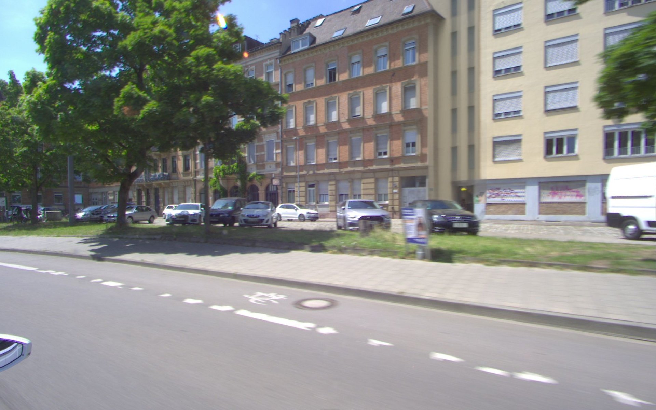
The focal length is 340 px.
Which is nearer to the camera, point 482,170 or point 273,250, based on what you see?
point 273,250

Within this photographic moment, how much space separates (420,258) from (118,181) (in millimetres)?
16380

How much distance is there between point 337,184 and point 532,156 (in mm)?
14740

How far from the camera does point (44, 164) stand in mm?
26137

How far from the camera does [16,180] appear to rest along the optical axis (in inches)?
1094

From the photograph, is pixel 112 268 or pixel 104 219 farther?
pixel 104 219

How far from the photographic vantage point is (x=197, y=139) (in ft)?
51.7

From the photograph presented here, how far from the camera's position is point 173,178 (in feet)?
137

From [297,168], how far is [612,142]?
24142mm

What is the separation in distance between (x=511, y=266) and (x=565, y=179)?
17.6 metres

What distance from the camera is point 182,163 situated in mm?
40680

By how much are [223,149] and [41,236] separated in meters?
11.3

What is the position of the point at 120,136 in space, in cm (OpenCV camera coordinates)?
(-891, -309, 1437)

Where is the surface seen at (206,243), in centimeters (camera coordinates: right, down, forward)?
(-456, 118, 1261)

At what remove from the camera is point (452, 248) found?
8.52 metres

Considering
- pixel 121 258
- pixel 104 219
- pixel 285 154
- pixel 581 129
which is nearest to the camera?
pixel 121 258

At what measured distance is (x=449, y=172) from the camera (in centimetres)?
2433

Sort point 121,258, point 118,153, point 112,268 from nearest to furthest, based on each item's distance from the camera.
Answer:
1. point 112,268
2. point 121,258
3. point 118,153

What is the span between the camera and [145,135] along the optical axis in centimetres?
1555

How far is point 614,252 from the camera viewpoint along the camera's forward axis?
824 centimetres

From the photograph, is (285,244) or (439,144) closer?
(285,244)

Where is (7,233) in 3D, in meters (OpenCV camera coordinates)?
(-18.51, 1.26, 19.37)

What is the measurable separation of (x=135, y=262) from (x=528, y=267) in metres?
10.4
